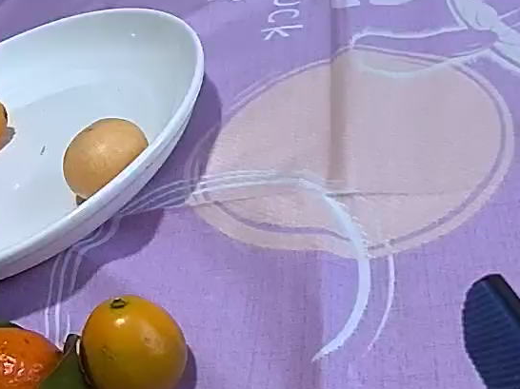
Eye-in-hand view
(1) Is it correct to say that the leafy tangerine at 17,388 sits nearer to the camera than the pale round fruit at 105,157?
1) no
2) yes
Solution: 2) yes
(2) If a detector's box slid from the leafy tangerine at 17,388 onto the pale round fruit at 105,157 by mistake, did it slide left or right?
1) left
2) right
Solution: 2) right
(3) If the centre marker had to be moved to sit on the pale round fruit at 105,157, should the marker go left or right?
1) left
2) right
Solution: 1) left
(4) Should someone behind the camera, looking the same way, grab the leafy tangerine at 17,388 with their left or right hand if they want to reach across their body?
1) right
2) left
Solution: 1) right
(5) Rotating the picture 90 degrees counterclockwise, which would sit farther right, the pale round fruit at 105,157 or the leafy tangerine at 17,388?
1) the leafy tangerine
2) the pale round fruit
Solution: 1) the leafy tangerine
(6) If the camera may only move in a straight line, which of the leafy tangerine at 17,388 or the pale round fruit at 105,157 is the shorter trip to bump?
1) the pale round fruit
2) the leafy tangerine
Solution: 2) the leafy tangerine
